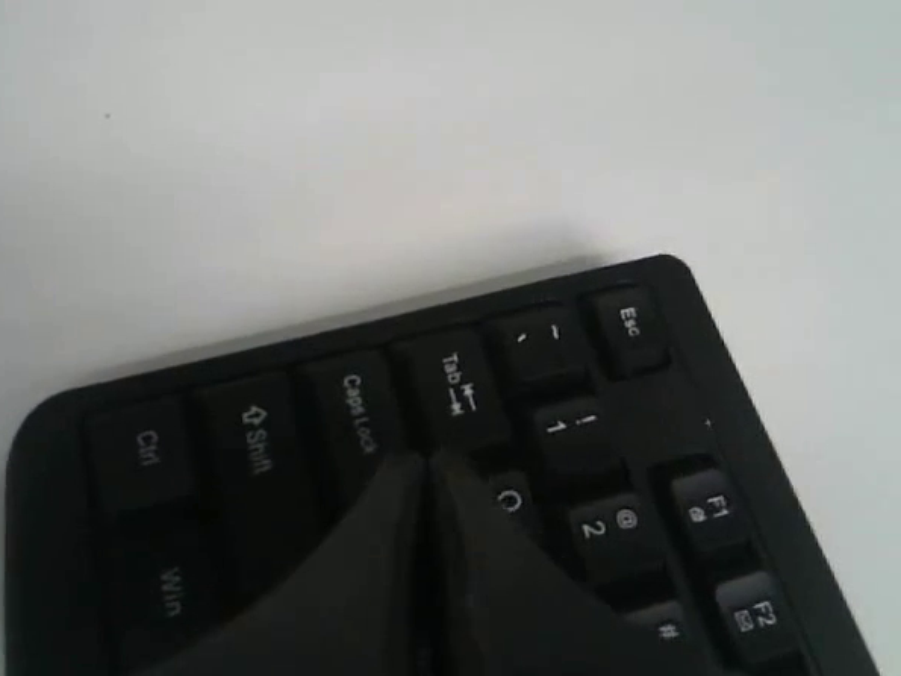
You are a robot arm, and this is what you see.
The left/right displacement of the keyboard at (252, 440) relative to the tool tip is 3 centimeters left.
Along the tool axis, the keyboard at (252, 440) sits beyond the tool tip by 2 centimeters.
